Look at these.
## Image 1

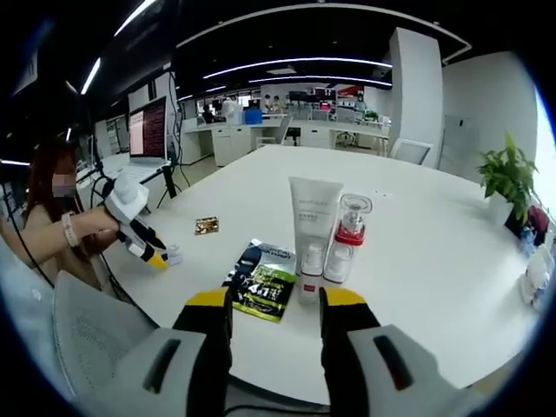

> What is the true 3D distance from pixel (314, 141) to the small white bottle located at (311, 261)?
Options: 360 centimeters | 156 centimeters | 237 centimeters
237 centimeters
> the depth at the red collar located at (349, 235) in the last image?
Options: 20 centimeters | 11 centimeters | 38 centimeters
20 centimeters
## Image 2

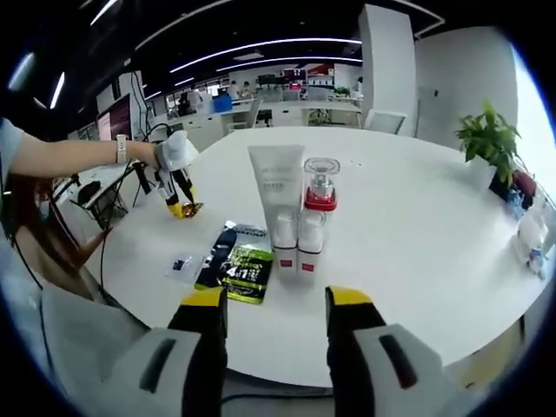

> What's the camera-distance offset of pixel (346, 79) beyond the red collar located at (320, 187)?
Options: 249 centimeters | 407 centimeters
407 centimeters
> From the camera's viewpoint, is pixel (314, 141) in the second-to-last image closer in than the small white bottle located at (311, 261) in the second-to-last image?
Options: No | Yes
No
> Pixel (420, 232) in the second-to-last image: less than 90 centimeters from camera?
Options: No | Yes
Yes
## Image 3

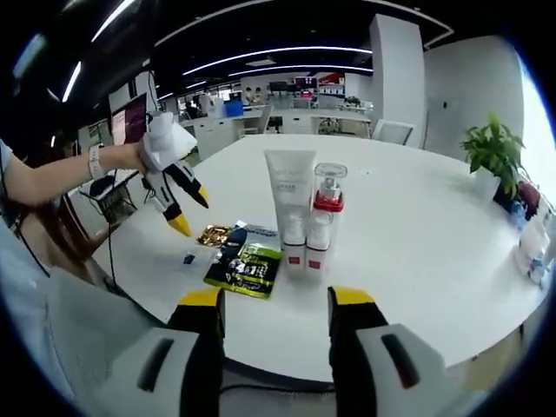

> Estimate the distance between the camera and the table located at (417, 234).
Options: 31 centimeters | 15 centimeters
31 centimeters
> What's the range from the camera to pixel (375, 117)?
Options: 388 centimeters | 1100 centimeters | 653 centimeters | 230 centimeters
230 centimeters
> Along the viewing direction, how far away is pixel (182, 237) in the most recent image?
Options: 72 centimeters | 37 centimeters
37 centimeters
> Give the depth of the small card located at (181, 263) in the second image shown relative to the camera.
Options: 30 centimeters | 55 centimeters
30 centimeters
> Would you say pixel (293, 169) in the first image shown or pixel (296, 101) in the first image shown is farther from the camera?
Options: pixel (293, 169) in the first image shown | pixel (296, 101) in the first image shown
pixel (296, 101) in the first image shown
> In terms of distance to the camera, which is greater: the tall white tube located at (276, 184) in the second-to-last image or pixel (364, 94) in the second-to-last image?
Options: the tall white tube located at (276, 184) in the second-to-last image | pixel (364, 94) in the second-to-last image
pixel (364, 94) in the second-to-last image
